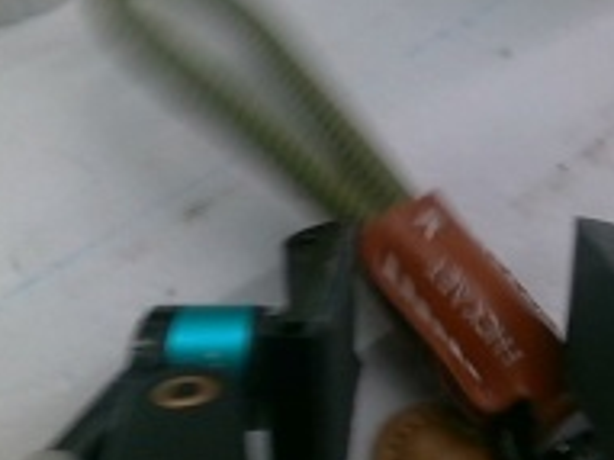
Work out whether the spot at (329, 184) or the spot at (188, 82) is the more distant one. The spot at (188, 82), I'd say.
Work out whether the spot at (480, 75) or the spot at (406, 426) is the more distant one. The spot at (480, 75), I'd say.
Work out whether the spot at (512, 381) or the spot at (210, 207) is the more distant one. The spot at (210, 207), I'd say.
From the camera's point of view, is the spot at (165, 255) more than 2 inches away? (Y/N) Y
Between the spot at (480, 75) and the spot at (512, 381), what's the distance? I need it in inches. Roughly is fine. Close to 3 inches.
